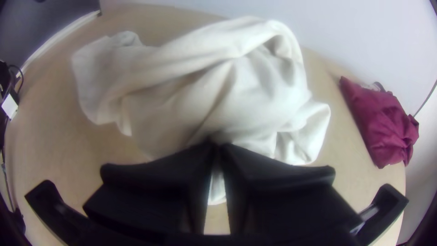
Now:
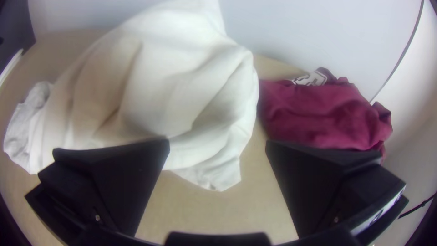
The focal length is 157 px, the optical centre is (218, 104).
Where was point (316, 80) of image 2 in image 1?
[373, 89]
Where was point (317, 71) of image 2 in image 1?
[374, 84]
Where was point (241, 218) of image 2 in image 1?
[344, 151]
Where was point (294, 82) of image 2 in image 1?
[361, 86]
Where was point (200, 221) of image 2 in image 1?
[326, 147]
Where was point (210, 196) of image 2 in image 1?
[329, 133]
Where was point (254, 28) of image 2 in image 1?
[333, 44]
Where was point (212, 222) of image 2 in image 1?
[332, 149]
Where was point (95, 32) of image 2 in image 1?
[204, 13]
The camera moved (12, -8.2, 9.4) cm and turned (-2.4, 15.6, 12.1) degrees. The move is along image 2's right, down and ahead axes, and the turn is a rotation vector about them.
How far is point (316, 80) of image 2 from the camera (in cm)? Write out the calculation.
Same point in image 1: (373, 89)
Lens distortion: too large to triangulate
Estimated depth ≈ 25.7 cm
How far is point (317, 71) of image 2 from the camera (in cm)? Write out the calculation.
Same point in image 1: (374, 84)
Lens distortion: too large to triangulate
Estimated depth ≈ 26.8 cm
